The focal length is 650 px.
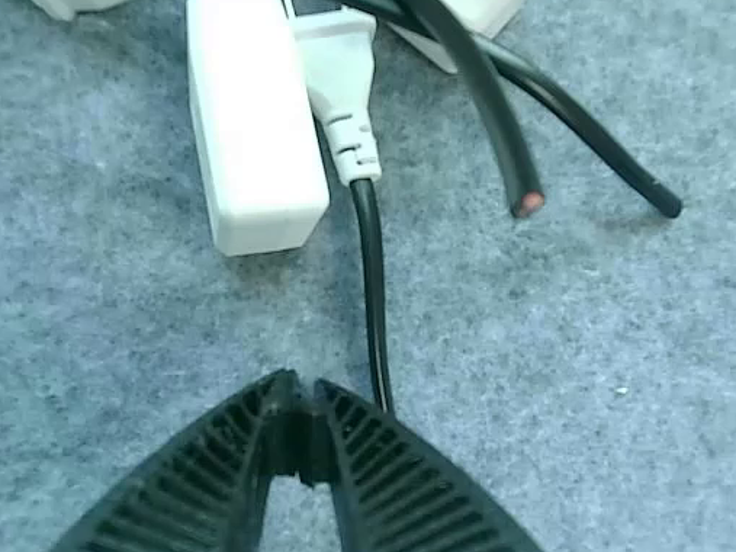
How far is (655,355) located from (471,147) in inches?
2.64

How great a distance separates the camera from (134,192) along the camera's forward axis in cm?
14.5

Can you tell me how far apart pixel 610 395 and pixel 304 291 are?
7.7 centimetres

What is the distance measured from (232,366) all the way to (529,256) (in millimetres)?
75

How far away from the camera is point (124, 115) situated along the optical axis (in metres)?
0.147

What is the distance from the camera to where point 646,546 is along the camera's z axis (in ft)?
0.499

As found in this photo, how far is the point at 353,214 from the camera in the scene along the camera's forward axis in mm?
153

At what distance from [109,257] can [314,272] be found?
0.045 m

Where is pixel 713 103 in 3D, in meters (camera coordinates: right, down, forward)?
(0.090, -0.045, 0.172)

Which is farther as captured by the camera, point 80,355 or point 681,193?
point 681,193

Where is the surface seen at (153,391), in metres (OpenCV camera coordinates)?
(-0.046, 0.025, 0.140)

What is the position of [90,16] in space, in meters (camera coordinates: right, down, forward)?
(-0.064, -0.060, 0.150)

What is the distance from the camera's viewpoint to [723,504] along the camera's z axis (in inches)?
6.20

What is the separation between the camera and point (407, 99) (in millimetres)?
160

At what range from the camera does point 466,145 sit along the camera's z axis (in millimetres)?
161

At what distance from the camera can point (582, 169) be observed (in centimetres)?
16.5

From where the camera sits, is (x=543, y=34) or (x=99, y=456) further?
(x=543, y=34)

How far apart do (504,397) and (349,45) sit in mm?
87

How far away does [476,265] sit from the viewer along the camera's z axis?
15.6cm

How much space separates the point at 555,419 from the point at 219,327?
8.0 centimetres
